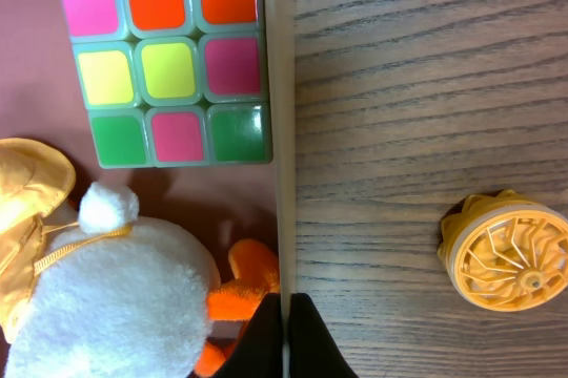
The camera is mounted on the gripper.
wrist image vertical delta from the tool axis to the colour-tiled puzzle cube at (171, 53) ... Up 7 centimeters.
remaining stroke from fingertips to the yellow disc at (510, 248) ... 5 centimeters.
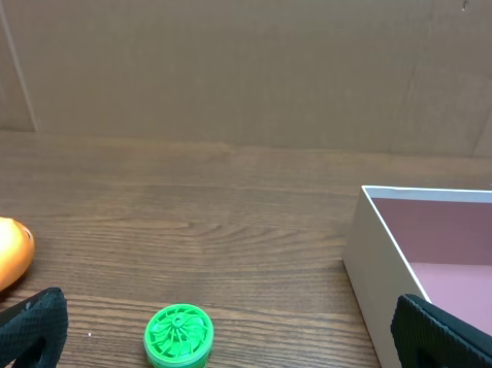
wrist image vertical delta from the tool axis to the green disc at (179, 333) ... Down 13 centimeters.
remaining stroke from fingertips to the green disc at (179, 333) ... 10 centimeters.
